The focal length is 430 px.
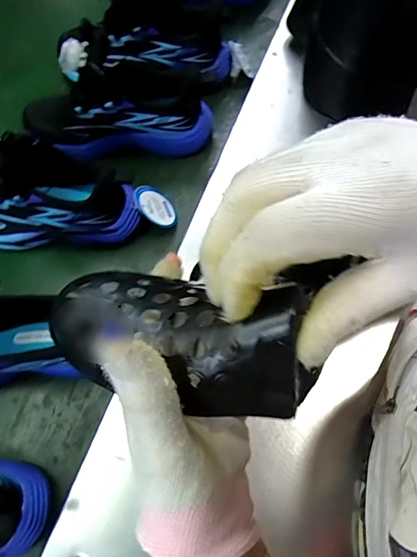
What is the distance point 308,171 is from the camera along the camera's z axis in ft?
0.51

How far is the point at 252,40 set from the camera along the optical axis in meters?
0.56

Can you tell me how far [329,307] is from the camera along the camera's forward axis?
0.556 feet

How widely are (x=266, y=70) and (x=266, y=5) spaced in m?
0.14

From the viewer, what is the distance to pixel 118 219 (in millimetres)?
432

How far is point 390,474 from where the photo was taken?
1.017 feet

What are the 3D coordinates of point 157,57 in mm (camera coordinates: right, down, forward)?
(-59, -255, 493)

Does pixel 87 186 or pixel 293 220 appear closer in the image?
pixel 293 220

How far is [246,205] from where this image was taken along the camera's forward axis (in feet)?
0.53

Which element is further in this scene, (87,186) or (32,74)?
(32,74)

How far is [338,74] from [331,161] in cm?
35.5

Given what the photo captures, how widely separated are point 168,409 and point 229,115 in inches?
16.89

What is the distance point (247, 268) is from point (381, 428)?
0.25 metres

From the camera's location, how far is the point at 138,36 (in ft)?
1.57

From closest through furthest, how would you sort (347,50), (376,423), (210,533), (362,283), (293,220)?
(293,220), (362,283), (210,533), (376,423), (347,50)

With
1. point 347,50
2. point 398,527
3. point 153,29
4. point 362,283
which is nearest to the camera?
point 362,283

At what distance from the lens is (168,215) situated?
1.526 ft

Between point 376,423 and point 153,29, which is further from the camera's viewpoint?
point 153,29

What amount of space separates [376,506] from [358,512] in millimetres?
33

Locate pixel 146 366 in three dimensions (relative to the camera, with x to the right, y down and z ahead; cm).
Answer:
(-2.4, 3.4, 16.7)

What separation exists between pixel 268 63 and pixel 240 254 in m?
0.46

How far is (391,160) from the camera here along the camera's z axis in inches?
5.67

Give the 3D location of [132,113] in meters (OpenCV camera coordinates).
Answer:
(-0.079, -0.170, 0.442)
